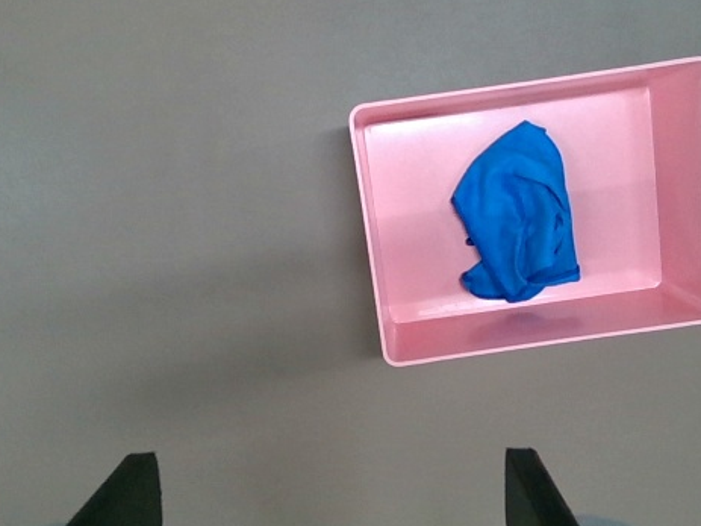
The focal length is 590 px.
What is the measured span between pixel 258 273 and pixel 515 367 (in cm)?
30.1

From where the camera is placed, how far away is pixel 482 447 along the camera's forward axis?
26.14 inches

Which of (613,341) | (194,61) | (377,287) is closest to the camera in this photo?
(377,287)

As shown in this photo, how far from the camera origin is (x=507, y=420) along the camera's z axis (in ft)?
2.156

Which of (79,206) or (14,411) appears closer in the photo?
(79,206)

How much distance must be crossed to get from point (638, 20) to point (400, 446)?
518 millimetres

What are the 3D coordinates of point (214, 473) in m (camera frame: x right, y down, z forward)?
(-0.156, 0.241, 0.682)

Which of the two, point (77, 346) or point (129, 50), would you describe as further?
point (77, 346)

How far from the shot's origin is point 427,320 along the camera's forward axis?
636 millimetres

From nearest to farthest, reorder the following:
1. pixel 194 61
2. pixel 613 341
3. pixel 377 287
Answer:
pixel 377 287 → pixel 194 61 → pixel 613 341

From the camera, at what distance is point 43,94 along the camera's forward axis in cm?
60.8

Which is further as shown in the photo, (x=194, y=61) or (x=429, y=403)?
(x=429, y=403)

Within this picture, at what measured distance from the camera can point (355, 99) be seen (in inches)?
23.52

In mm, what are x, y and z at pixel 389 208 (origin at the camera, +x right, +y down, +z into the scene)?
(42, -58, 617)

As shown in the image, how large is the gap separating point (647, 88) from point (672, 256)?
175 mm

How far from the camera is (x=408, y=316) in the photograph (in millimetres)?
639

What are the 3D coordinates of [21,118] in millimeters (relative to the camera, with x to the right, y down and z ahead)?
(-342, -150, 614)

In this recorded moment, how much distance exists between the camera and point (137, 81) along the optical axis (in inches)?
23.70

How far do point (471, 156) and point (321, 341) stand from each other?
0.838 ft

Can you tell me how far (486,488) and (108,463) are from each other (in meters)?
0.435

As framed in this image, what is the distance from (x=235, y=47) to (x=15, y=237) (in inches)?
12.27

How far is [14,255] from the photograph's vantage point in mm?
642

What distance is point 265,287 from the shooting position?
63.8 cm
